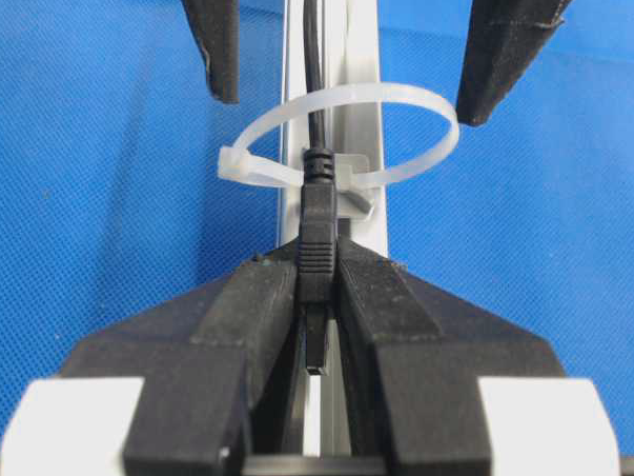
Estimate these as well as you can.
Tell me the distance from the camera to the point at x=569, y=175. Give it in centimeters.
24.2 cm

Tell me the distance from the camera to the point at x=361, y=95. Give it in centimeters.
15.9 cm

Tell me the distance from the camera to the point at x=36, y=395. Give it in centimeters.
6.7 cm

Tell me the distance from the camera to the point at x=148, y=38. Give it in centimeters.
23.6 cm

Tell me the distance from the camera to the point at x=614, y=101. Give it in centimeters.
26.2 cm

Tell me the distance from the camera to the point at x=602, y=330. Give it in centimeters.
21.6 cm

